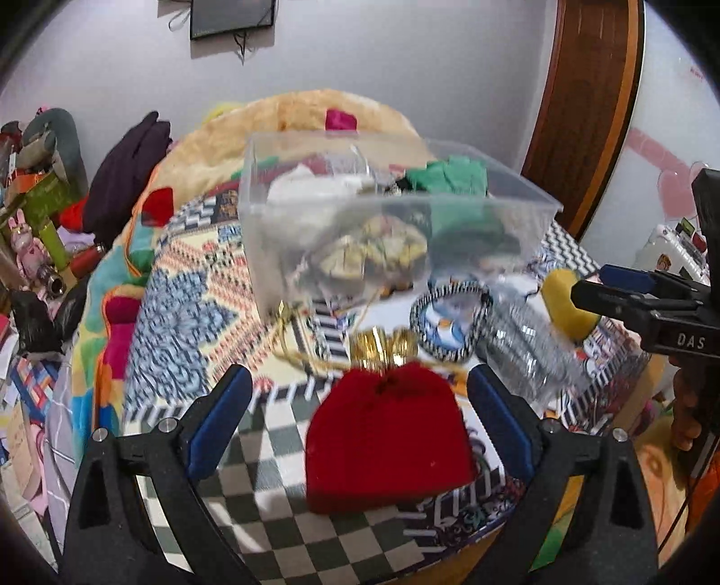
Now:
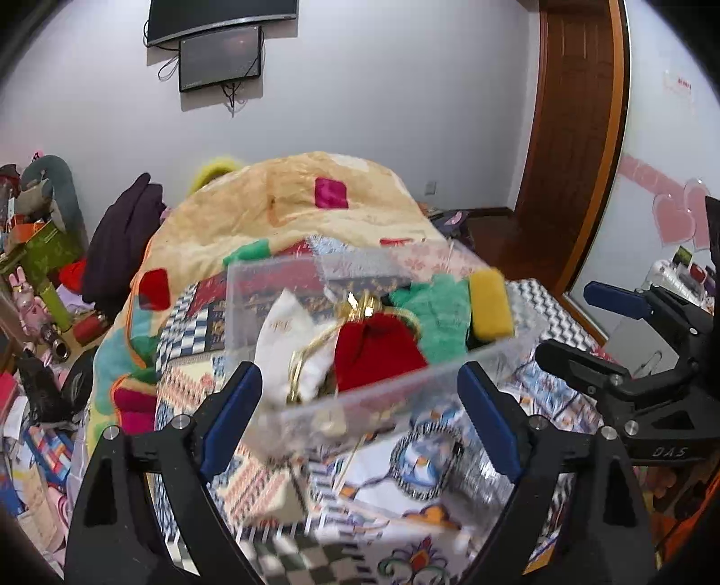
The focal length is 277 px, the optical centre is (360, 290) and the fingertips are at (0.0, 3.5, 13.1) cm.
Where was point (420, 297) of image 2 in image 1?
[434, 169]
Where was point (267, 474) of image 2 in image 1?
[264, 328]
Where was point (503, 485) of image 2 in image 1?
[539, 344]
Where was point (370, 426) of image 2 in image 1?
[387, 280]
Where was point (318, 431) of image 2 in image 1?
[328, 278]
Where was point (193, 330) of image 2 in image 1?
[199, 211]
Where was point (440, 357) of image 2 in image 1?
[458, 217]
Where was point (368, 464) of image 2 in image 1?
[385, 320]
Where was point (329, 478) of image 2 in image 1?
[339, 332]
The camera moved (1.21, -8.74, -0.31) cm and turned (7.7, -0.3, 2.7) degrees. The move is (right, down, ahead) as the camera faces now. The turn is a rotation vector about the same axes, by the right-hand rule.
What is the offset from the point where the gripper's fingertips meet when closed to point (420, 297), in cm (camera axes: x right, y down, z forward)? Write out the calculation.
Match in image 1: (434, 169)
Lens distortion: too large to triangulate
Estimated depth ≈ 24.4 cm
Right of the camera = (x - centre x) * depth / focal length = (420 - 360) * 24.4 / 277 = 5.3 cm
Down from the camera = (y - centre y) * depth / focal length = (297 - 290) * 24.4 / 277 = 0.6 cm
From the fingertips = (right, down, depth) - fingertips = (5.3, 0.6, 24.4) - (0.0, 3.5, 13.1) = (5.3, -2.9, 11.3) cm
Between the fingers? no
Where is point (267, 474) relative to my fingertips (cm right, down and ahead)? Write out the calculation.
Match in image 1: (264, 328)
Lens distortion: too large to triangulate
Estimated depth ≈ 16.1 cm
Right of the camera ≈ -6.8 cm
Down from the camera ≈ 13.4 cm
From the fingertips = (right, down, depth) - fingertips = (-6.8, 13.4, 16.1) - (0.0, 3.5, 13.1) = (-6.8, 9.9, 3.0) cm
Between the fingers? no
